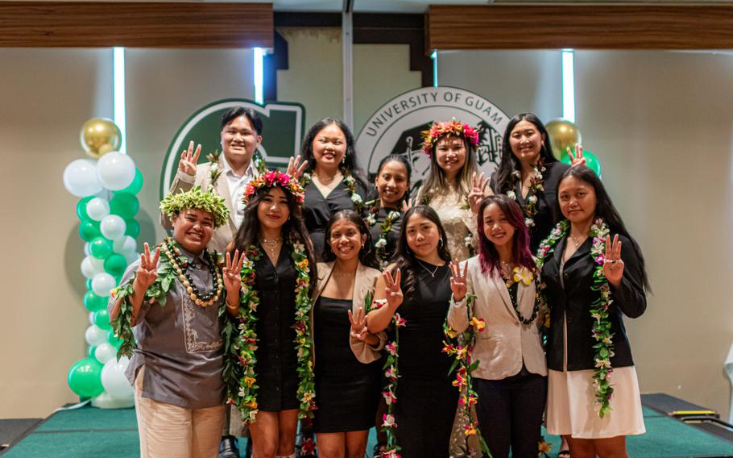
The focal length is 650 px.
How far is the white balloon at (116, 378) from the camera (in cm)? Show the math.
Edge pixels: (115, 358), (115, 398)
Actual size ≈ 30.1 cm
Apparent size = 398 - 358 = 40 px
Depth = focal length * actual size / apparent size = 650 * 30.1 / 40 = 489.1 cm
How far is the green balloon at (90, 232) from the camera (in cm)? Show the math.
Edge pixels: (78, 231), (100, 231)
Actual size ≈ 16.3 cm
Apparent size = 100 - 78 = 22 px
Depth = focal length * actual size / apparent size = 650 * 16.3 / 22 = 481.6 cm
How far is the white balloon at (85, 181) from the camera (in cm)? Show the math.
Edge pixels: (63, 181), (101, 181)
Actual size ≈ 28.8 cm
Apparent size = 101 - 63 = 38 px
Depth = focal length * actual size / apparent size = 650 * 28.8 / 38 = 492.6 cm
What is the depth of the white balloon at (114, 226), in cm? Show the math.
Edge pixels: (113, 214), (113, 241)
Actual size ≈ 19.6 cm
Apparent size = 241 - 214 = 27 px
Depth = focal length * actual size / apparent size = 650 * 19.6 / 27 = 471.9 cm
